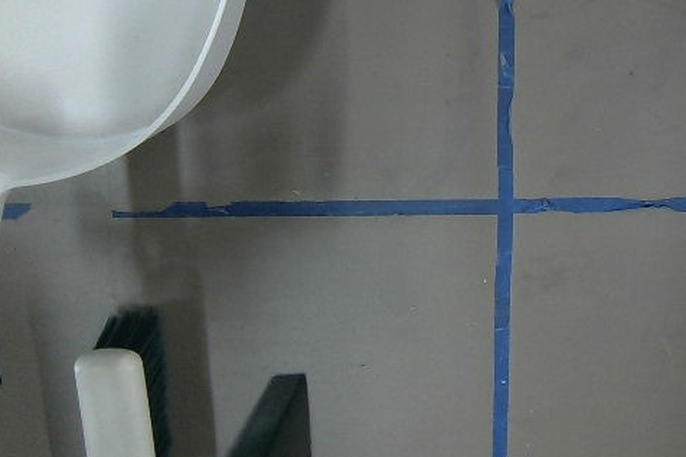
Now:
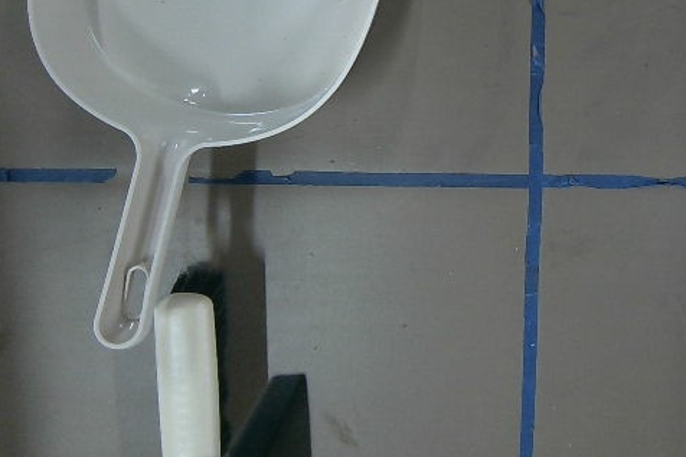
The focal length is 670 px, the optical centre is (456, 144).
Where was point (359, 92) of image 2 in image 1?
[301, 111]
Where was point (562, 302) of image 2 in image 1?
[537, 335]
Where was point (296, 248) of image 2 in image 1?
[238, 286]
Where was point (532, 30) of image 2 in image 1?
[499, 36]
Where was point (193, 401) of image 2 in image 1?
out of view
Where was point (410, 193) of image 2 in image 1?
[363, 223]
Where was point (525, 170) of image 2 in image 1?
[493, 195]
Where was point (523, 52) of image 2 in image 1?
[489, 62]
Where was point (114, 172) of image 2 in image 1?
[25, 206]
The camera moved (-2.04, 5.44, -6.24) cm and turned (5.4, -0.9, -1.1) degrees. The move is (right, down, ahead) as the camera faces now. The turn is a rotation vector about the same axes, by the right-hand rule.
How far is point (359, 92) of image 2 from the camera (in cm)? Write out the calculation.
In image 1: (301, 111)
Lens distortion: small
With the camera's turn undone = (301, 111) rotated by (-5.4, 0.9, 1.1) degrees = (312, 171)
Disparity in y = 171 - 92 = 79 px
Pixels from centre = 171 - 144 = 27 px
Depth = (focal length * move down - pixels from centre * move ahead) / disparity = (670 * 5.44 - 27 * (-6.24)) / 79 = (3644.8 - (-168.48)) / 79 = 3813.28 / 79 = 48.3 cm
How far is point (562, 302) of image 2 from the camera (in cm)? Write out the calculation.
In image 1: (537, 335)
Lens distortion: small
With the camera's turn undone = (537, 335) rotated by (-5.4, 0.9, 1.1) degrees = (546, 408)
Disparity in y = 408 - 302 = 106 px
Pixels from centre = 408 - 144 = 264 px
Depth = (focal length * move down - pixels from centre * move ahead) / disparity = (670 * 5.44 - 264 * (-6.24)) / 106 = (3644.8 - (-1647.36)) / 106 = 5292.16 / 106 = 49.9 cm
